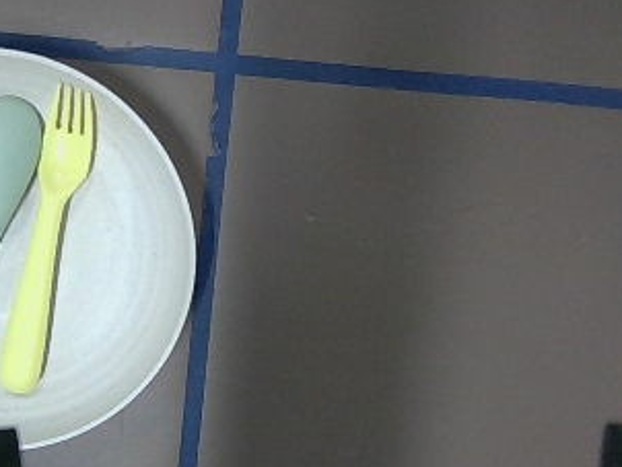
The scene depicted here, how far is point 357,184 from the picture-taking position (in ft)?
1.61

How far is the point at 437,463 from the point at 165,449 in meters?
0.14

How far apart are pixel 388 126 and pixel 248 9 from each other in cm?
9.0

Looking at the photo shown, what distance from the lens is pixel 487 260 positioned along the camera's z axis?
503 millimetres

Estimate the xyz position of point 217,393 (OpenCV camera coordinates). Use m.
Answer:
(-0.049, 0.084, 0.506)

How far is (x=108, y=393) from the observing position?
48.9 cm

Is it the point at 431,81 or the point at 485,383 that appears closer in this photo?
the point at 431,81

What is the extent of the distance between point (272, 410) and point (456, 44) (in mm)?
210

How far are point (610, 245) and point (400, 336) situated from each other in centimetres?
11.7

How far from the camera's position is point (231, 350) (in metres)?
0.50

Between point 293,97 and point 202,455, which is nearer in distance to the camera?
point 293,97

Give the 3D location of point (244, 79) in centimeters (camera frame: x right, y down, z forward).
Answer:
(-3.3, -7.6, 47.5)

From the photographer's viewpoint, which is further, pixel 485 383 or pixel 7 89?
pixel 485 383

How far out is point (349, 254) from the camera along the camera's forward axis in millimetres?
496

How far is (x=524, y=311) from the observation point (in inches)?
20.06

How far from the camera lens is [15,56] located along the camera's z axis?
44.3cm

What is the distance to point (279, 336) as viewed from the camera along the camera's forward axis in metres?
0.50

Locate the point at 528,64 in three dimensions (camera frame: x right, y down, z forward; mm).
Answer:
(107, -84, 484)

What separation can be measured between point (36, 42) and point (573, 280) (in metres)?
0.30

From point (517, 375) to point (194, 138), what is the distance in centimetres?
20.9

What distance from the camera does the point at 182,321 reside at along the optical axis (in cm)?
47.5
